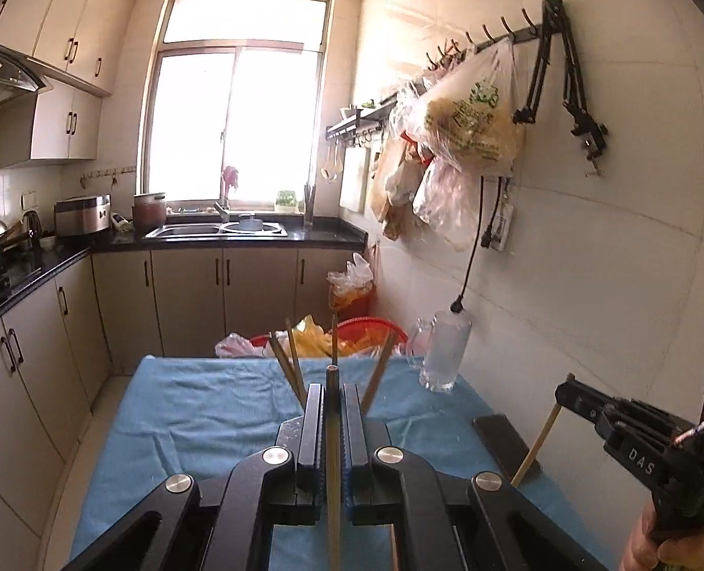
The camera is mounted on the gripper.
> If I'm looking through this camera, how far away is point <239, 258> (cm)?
145.7 cm
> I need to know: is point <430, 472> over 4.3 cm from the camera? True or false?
true
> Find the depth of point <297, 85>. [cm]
180.4 cm
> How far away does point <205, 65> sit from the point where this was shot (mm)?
1571 mm
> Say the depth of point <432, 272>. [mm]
1029 mm
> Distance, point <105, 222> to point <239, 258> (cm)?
80.5 cm
